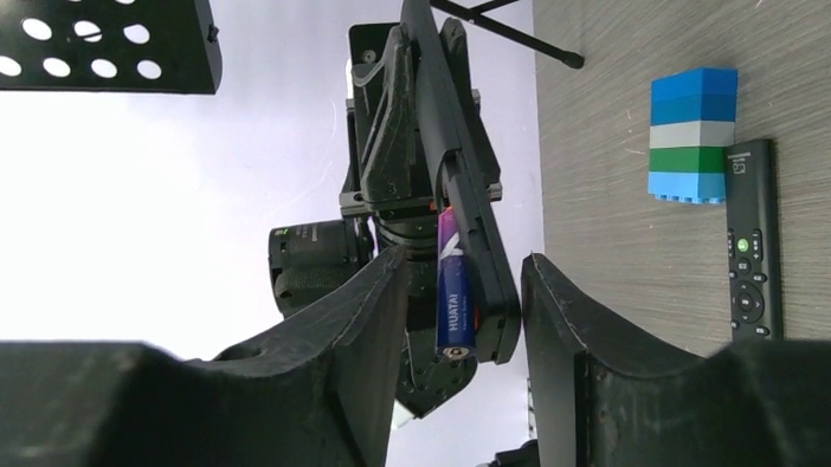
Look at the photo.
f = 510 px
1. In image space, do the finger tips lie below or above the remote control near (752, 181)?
Below.
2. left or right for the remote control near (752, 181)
Right.
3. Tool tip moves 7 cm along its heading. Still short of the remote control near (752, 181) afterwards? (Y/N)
Y.
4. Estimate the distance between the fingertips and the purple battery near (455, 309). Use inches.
0.8 in.
